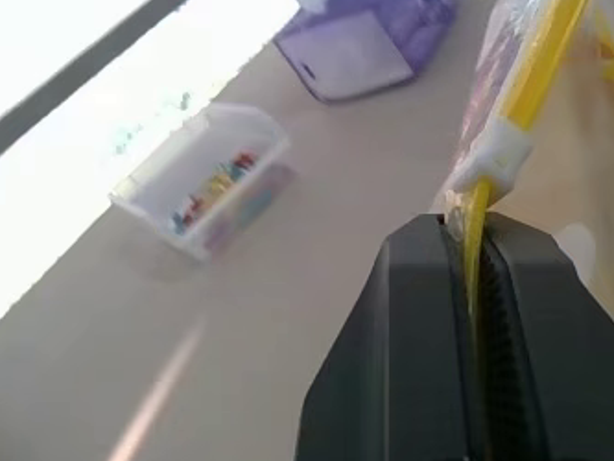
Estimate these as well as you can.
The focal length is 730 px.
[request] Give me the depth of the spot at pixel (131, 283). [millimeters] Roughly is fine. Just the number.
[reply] 510
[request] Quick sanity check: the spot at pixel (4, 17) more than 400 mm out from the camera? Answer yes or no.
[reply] yes
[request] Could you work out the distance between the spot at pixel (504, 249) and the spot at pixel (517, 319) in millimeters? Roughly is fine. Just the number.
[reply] 12
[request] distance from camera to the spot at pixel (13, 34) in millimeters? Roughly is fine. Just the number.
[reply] 781
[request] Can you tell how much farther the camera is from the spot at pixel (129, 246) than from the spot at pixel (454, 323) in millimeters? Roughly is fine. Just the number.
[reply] 487
